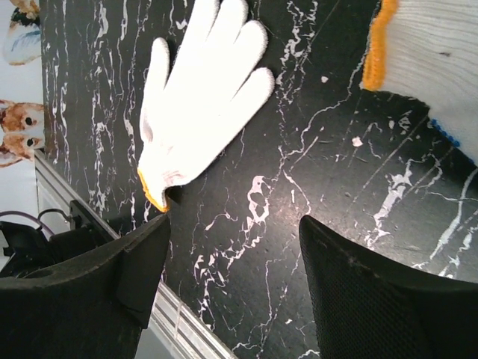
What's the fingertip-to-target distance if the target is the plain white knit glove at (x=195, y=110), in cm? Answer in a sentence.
The Euclidean distance from the gripper fingertips to the plain white knit glove at (x=195, y=110) is 16.5 cm.
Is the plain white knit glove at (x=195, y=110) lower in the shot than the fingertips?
No.
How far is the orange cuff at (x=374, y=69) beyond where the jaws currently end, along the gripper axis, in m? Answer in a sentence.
The approach depth from the fingertips to the orange cuff at (x=374, y=69) is about 0.053 m.
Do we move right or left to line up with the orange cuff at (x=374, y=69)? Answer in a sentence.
Relative to the gripper, the orange cuff at (x=374, y=69) is on the right.
